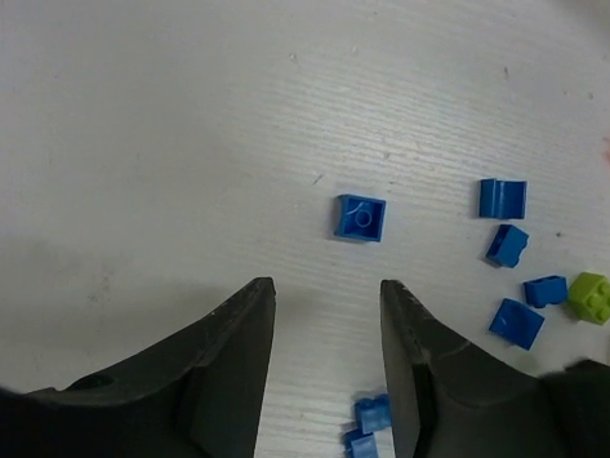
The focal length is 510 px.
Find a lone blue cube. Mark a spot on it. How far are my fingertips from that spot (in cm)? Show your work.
Where the fingertips would meet: pixel (333, 289), depth ≈ 14.9 cm
Lone blue cube: pixel (360, 218), depth ≈ 19.0 cm
Ahead = object depth - fingertip depth = 19.0 - 14.9 = 4.1 cm
Right of the fingertips ≈ 0.8 cm
Down from the fingertips ≈ -2.2 cm
Straight-line distance = √(ahead² + right² + down²) = √(4.1² + 0.8² + (-2.2)²) = 4.7 cm
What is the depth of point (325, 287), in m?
0.193
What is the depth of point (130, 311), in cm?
17.4
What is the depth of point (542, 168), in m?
0.216
